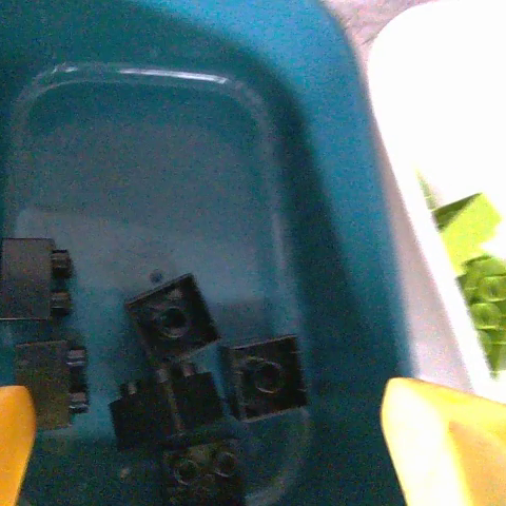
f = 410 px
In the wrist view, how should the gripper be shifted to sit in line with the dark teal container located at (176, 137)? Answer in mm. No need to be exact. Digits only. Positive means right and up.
-14, 33
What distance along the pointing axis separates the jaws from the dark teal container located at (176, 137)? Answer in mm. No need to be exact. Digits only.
148
